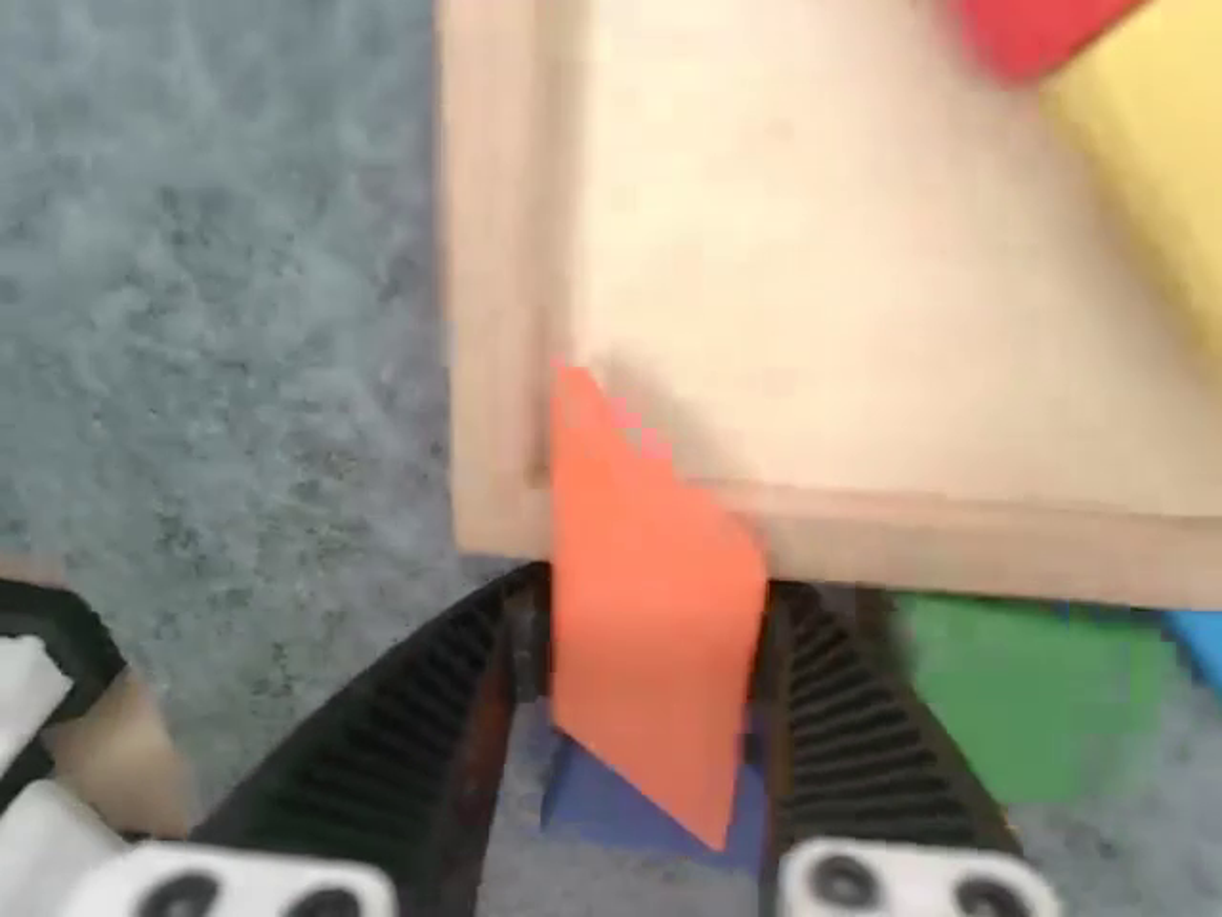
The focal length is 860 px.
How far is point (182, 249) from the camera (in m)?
0.106
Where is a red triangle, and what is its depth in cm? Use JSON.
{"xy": [659, 581], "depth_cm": 11.1}
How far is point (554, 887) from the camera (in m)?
0.155
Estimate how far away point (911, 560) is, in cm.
11.7
